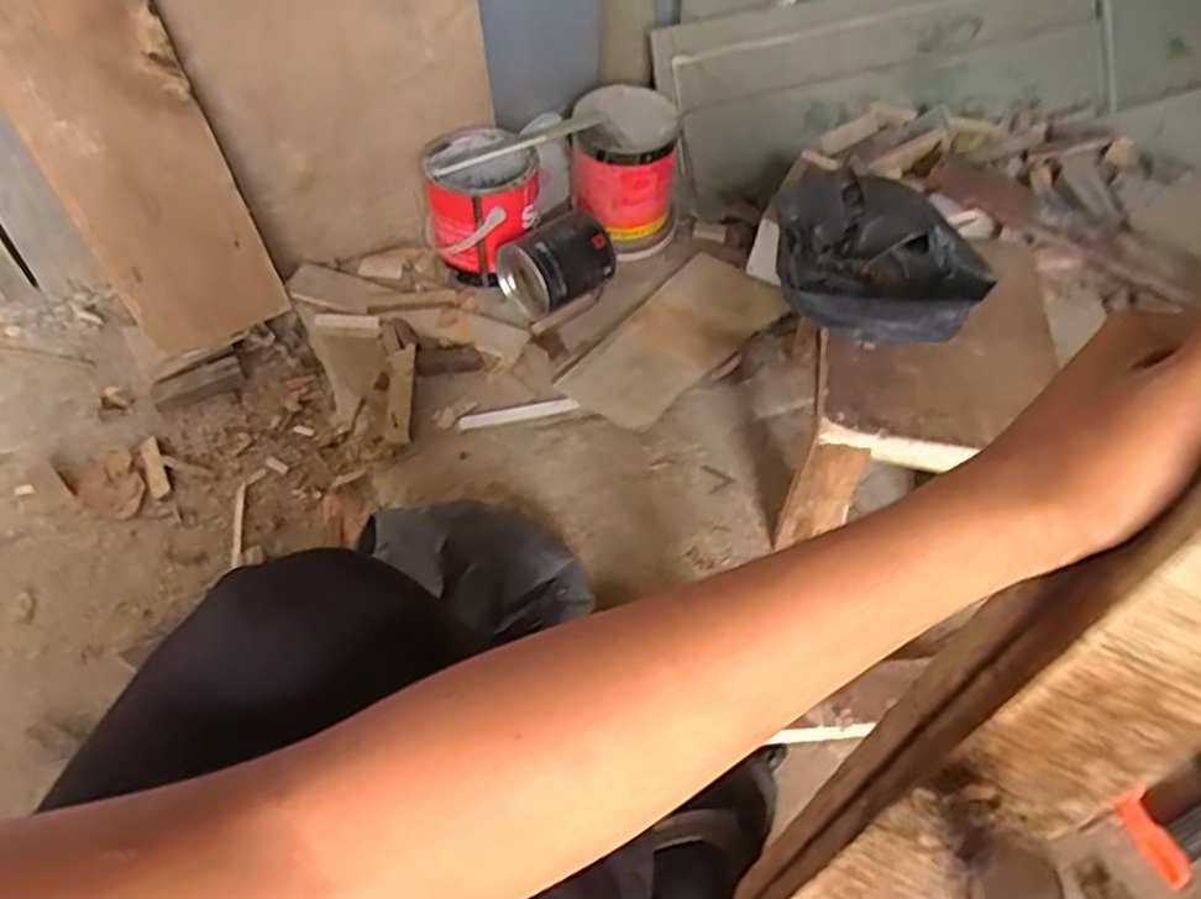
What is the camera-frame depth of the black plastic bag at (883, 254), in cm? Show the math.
Edge pixels: (776, 271), (993, 272)
Real size across the view ≈ 21.5 cm
Apparent size = √((993 − 776)² + (272 − 271)²) = 217 px
Focal length ≈ 810 px
Distance from the camera = focal length × real size ÷ apparent size = 810 × 21.5 ÷ 217 = 80.3 cm
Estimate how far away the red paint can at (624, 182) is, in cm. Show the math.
Edge pixels: (625, 84), (621, 259)
Real size across the view ≈ 25.6 cm
Apparent size = √((625 − 621)² + (259 − 84)²) = 175 px
Distance from the camera = focal length × real size ÷ apparent size = 810 × 25.6 ÷ 175 = 118.5 cm
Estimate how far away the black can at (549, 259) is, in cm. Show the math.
Edge pixels: (502, 293), (609, 238)
Real size across the view ≈ 16.4 cm
Apparent size = √((609 − 502)² + (293 − 238)²) = 120 px
Distance from the camera = focal length × real size ÷ apparent size = 810 × 16.4 ÷ 120 = 110.7 cm
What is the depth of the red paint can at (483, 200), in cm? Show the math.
Edge pixels: (478, 126), (478, 284)
Real size across the view ≈ 21.7 cm
Apparent size = 284 − 126 = 158 px
Distance from the camera = focal length × real size ÷ apparent size = 810 × 21.7 ÷ 158 = 111.2 cm
